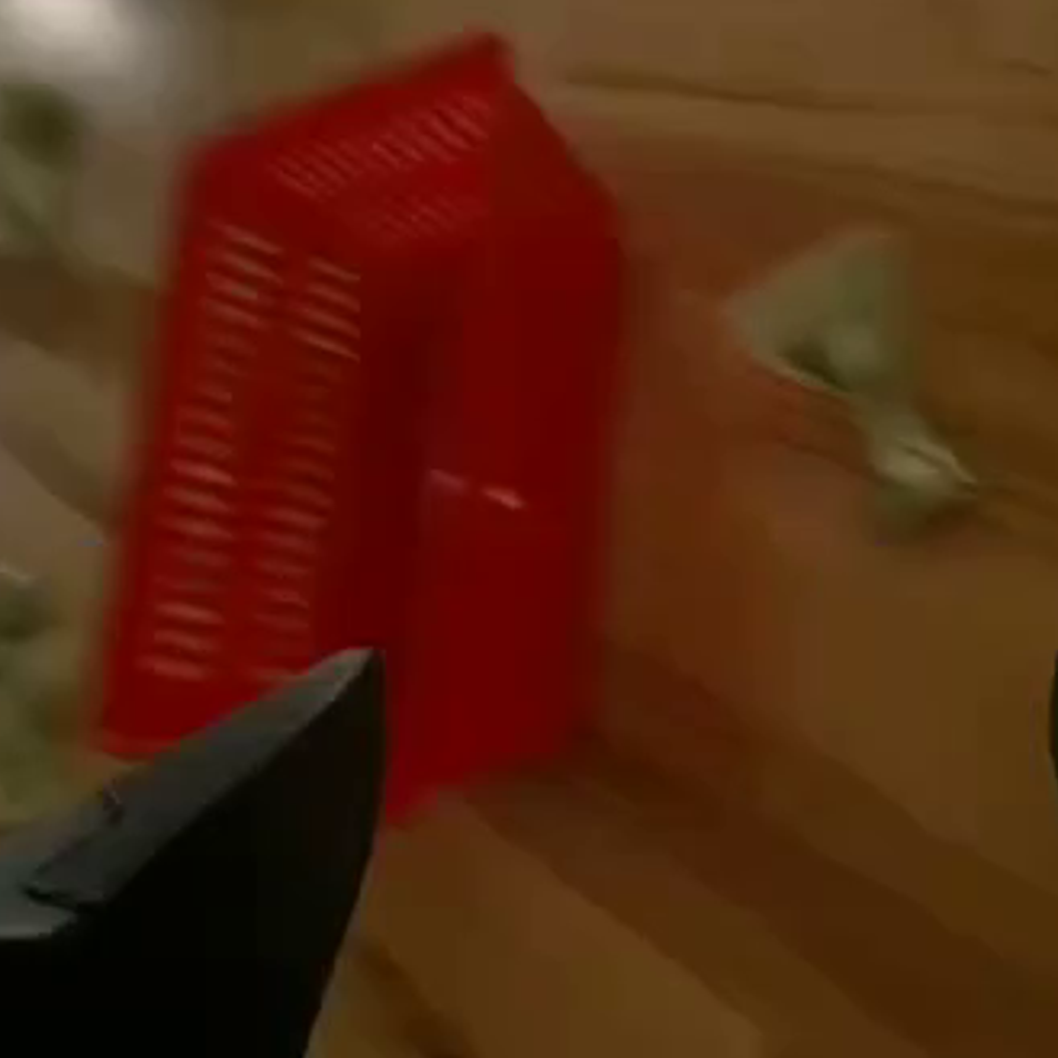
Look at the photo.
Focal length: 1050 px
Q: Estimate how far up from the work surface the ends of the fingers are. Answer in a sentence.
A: The tool tip's height over the work surface is 3.7 in.
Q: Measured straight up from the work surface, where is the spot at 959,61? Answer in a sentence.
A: The spot at 959,61 is 0.0 in above the work surface.
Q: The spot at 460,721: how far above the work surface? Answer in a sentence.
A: Measured up from the work surface, the spot at 460,721 is at 1.9 in.
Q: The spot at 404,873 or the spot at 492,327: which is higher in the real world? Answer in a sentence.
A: Of the spot at 404,873 and the spot at 492,327, the spot at 492,327 is higher.
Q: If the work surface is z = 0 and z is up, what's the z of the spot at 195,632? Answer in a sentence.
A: Measured up from the work surface, the spot at 195,632 is at 1.5 in.
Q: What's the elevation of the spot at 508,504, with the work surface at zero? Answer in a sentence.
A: Measured up from the work surface, the spot at 508,504 is at 1.5 in.
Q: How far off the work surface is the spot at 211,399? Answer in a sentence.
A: The spot at 211,399 is 1.7 in above the work surface.
